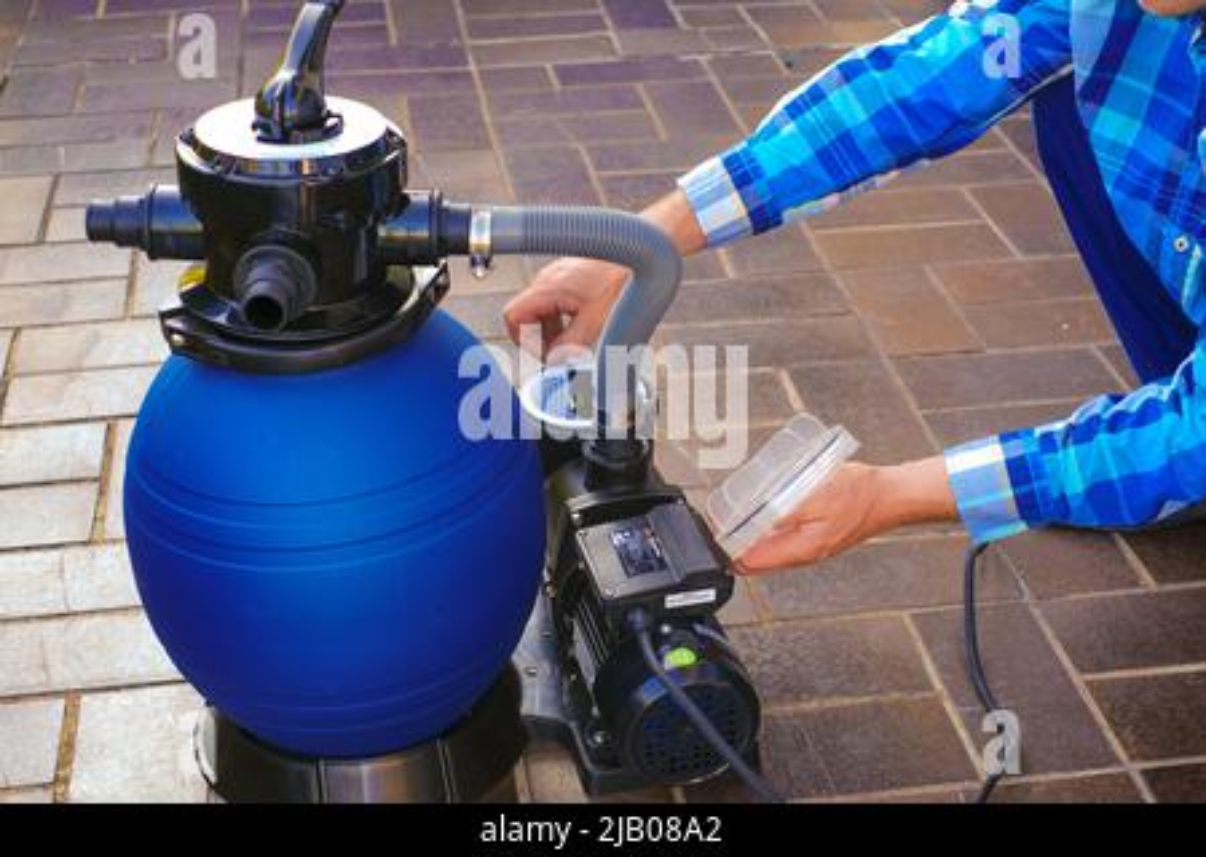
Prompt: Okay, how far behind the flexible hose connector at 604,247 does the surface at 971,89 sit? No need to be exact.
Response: Roughly 41 cm.

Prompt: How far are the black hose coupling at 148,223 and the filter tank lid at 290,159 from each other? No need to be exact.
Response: Close to 13 cm.

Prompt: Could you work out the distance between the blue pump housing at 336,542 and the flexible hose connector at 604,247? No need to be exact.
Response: Roughly 29 cm.

